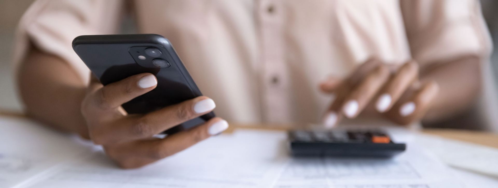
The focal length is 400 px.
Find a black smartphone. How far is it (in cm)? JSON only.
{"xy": [137, 62], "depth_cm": 34.4}
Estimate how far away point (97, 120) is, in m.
0.408
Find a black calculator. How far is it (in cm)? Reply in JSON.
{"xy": [344, 144], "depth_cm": 44.7}
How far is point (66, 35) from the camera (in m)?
0.639
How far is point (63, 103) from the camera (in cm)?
53.3
